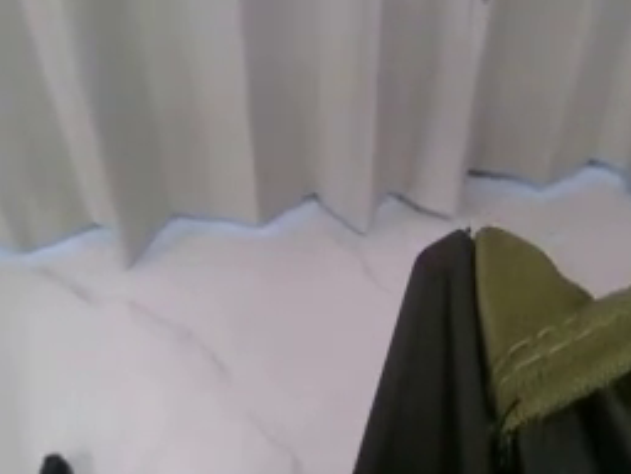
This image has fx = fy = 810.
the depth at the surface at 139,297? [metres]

1.370 metres.

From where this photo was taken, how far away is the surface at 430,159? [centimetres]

143.3 centimetres.

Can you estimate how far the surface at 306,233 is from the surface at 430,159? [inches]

10.4 inches.

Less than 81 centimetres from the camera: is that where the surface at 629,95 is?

Nope.

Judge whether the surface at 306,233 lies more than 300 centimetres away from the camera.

Nope.

